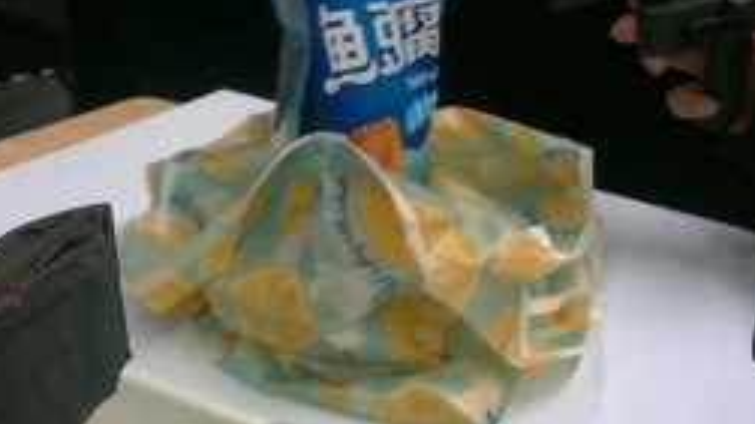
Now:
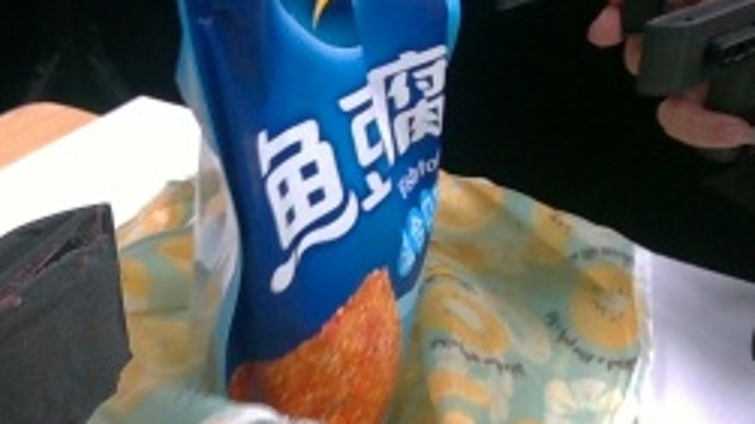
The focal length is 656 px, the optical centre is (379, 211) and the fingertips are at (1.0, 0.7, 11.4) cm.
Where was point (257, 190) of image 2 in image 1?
[318, 30]
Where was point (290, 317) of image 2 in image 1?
[335, 113]
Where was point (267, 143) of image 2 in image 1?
[325, 12]
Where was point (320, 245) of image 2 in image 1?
[353, 83]
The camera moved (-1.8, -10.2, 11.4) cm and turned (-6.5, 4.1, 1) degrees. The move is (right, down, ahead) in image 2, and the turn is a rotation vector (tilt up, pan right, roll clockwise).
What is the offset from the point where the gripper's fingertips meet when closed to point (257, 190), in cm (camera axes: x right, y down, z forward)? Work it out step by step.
In image 1: (318, 30)
Lens distortion: small
Without the rotation = (318, 30) rotated by (6.5, -4.1, -1) degrees = (263, -54)
Shift in y = -54 − 190 = -244 px
Pixels from centre = -54 − 211 = -265 px
Depth = (focal length × move down − pixels from centre × move ahead) ÷ shift = (656 × (-10.2) − (-265) × 11.4) ÷ (-244) = (-6691.2 − (-3021)) ÷ (-244) = -3670.2 ÷ (-244) = 15.0 cm
Right of the camera = (x − centre x) × depth ÷ focal length = (257 − 379) × 15.0 ÷ 656 = -2.8 cm
Down from the camera = (y − centre y) × depth ÷ focal length = (190 − 211) × 15.0 ÷ 656 = -0.5 cm
From the fingertips = (right, down, depth) − fingertips = (-2.8, -0.5, 15.0) − (1.0, 0.7, 11.4) = (-3.8, -1.2, 3.6) cm
If I closed now, would that point be between the fingertips? no
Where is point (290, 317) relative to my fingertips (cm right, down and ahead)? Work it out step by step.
In image 1: (335, 113)
Lens distortion: small
Without the rotation = (335, 113) rotated by (6.5, -4.1, -1) degrees = (283, 35)
Shift in y = 35 − 317 = -282 px
Pixels from centre = 35 − 211 = -176 px
Depth = (focal length × move down − pixels from centre × move ahead) ÷ shift = (656 × (-10.2) − (-176) × 11.4) ÷ (-282) = (-6691.2 − (-2006.4)) ÷ (-282) = -4684.8 ÷ (-282) = 16.6 cm
Right of the camera = (x − centre x) × depth ÷ focal length = (290 − 379) × 16.6 ÷ 656 = -2.3 cm
Down from the camera = (y − centre y) × depth ÷ focal length = (317 − 211) × 16.6 ÷ 656 = 2.7 cm
From the fingertips = (right, down, depth) − fingertips = (-2.3, 2.7, 16.6) − (1.0, 0.7, 11.4) = (-3.3, 2.0, 5.2) cm
If I closed now, would that point be between the fingertips? no
